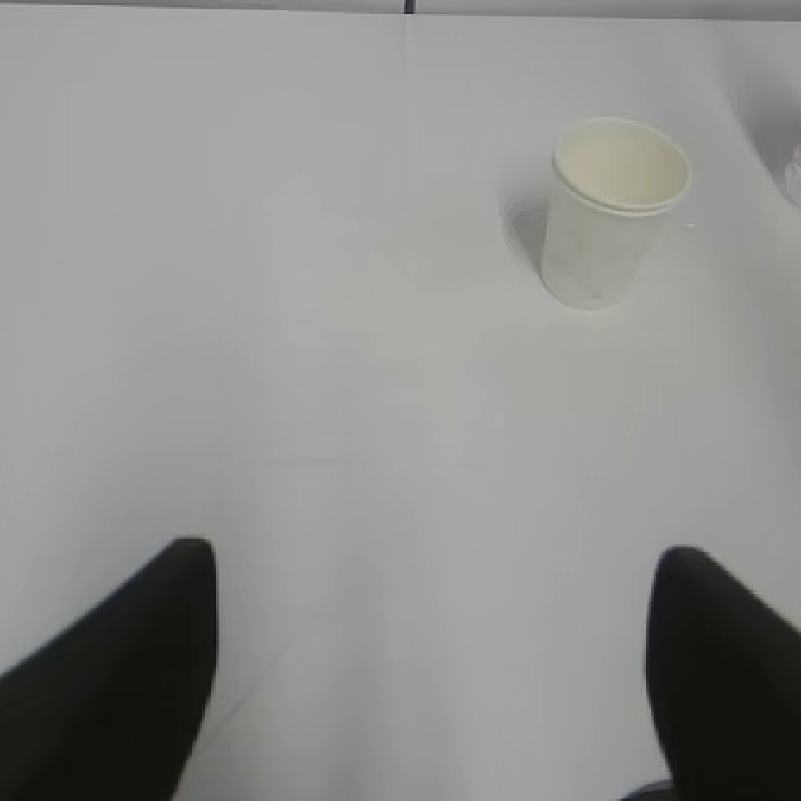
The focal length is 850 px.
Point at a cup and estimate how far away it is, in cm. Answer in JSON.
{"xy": [620, 171], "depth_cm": 46.3}
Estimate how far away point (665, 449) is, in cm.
42.5
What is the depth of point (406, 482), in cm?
40.6
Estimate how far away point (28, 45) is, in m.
0.634
